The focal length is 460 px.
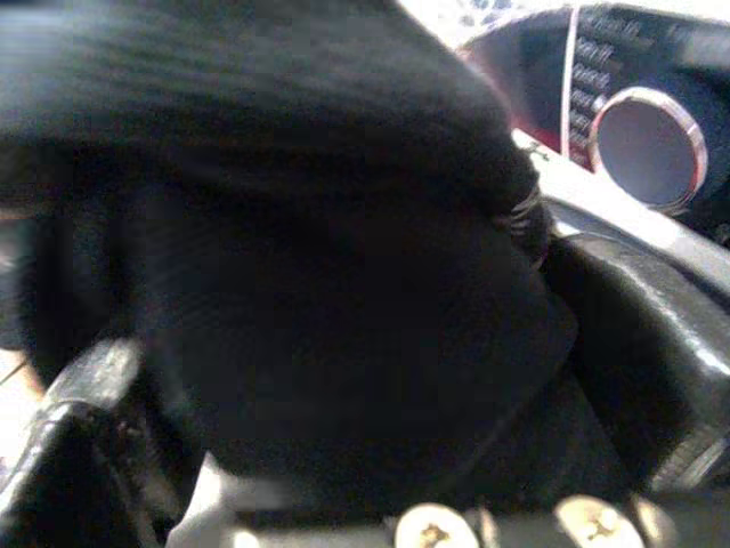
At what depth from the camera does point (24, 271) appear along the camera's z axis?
0.213 feet

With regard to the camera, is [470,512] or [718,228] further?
[718,228]

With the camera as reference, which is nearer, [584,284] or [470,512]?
[470,512]

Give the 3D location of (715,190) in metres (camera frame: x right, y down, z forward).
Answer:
(0.136, -0.031, 0.179)

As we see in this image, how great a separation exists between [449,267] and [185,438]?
1.70 inches

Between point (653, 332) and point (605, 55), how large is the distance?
0.178 metres

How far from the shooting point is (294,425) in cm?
6.1

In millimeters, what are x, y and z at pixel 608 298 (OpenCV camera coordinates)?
(36, 4, 69)

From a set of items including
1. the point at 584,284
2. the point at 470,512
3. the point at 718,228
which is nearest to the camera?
the point at 470,512

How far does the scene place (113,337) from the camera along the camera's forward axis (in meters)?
0.063

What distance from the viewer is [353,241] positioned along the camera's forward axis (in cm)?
5.9

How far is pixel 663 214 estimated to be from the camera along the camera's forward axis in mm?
205

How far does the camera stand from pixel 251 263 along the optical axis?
5.7 cm

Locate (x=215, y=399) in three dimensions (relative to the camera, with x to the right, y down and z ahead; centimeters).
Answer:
(-2.0, 1.7, 6.0)

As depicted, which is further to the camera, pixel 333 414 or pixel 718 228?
pixel 718 228

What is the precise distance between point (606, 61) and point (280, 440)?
208 millimetres

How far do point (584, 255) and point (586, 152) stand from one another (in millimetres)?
186

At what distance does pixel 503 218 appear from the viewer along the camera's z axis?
0.068 metres

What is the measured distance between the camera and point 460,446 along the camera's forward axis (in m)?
0.067

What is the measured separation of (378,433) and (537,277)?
0.112 feet

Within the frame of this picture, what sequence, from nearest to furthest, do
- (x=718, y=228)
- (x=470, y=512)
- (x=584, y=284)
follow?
(x=470, y=512), (x=584, y=284), (x=718, y=228)

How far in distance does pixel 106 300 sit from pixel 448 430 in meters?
0.052

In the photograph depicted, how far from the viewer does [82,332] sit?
68 mm
